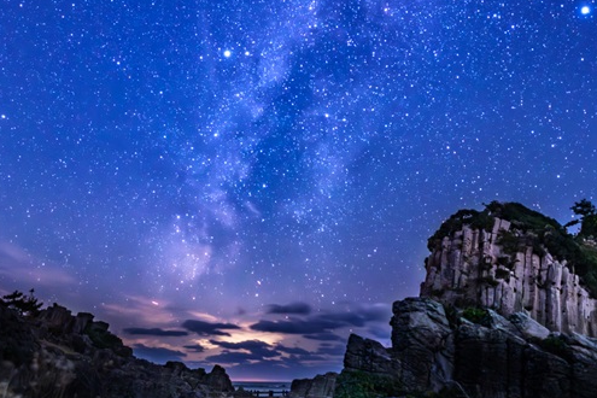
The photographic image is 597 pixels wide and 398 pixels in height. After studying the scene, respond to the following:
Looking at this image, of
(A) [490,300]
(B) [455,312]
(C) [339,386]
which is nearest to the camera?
(C) [339,386]

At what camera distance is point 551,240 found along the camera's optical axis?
157ft

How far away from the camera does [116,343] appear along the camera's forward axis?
3955 centimetres

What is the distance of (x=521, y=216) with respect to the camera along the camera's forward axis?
170ft

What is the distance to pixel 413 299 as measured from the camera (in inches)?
1353

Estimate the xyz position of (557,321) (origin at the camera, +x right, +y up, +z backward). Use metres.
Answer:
(21.93, -10.19, -43.03)

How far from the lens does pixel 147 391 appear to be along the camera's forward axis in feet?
89.1

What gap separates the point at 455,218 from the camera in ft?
170

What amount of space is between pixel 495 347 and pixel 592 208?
42.2m

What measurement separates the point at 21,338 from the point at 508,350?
28049 mm

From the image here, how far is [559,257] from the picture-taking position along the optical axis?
46886 millimetres

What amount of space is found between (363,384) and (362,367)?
8.26 feet

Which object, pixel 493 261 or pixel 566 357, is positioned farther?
pixel 493 261

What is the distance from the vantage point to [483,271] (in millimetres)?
44672

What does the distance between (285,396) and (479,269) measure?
2117cm

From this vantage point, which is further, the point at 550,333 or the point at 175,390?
the point at 550,333

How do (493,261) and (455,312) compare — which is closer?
(455,312)

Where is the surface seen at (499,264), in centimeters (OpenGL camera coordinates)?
(1830, -581, -4555)

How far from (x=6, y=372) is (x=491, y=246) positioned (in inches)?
1586

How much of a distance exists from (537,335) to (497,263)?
10.8m

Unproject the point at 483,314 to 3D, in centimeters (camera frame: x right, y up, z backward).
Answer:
(1282, -789, -3514)

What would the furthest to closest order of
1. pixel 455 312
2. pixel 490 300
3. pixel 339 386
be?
pixel 490 300 → pixel 455 312 → pixel 339 386

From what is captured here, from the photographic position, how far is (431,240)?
172ft
